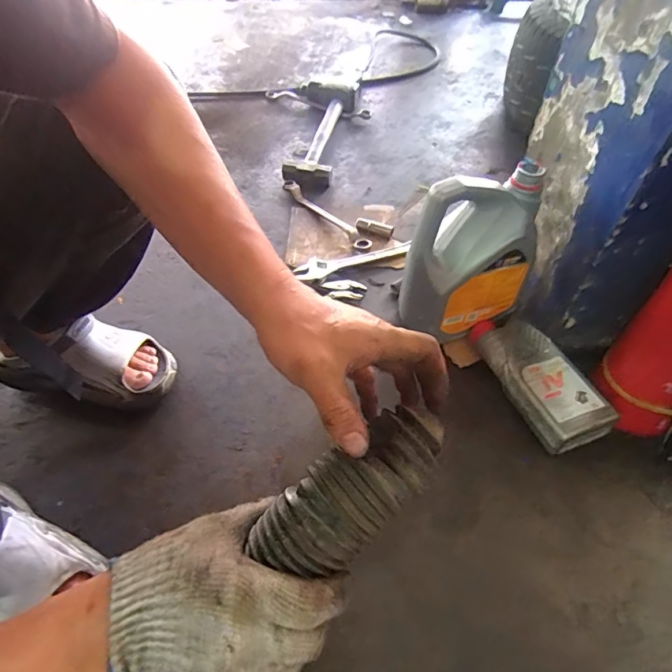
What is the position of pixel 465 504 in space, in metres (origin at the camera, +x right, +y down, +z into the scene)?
(0.171, 0.223, 0.605)

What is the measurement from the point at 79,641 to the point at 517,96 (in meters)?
1.389

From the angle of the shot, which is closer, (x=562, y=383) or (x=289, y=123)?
(x=562, y=383)

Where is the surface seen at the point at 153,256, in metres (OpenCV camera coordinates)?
(-0.375, -0.164, 0.943)

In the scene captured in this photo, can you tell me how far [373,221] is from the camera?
3.188 ft

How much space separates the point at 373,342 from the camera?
319mm

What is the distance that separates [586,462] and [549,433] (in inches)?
3.12

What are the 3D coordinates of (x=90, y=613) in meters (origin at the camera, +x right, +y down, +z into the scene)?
(-0.146, 0.165, 0.273)

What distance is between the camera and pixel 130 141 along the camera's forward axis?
33.5 centimetres

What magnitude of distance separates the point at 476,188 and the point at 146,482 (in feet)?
1.999

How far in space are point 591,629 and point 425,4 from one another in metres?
2.364

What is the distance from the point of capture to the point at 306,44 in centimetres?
173.5

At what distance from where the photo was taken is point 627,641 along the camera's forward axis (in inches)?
20.34

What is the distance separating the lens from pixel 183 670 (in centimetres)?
26.9

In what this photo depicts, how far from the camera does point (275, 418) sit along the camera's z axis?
694mm

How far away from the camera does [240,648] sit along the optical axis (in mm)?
268

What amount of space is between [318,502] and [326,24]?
215.8cm

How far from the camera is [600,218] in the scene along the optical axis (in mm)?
611

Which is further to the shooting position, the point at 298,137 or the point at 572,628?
the point at 298,137

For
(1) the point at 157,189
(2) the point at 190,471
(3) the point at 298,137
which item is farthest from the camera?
(3) the point at 298,137

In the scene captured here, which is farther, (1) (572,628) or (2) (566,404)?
(2) (566,404)

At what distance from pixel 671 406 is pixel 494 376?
0.228 metres

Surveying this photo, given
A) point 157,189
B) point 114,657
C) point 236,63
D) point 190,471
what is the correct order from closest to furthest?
point 114,657 < point 157,189 < point 190,471 < point 236,63
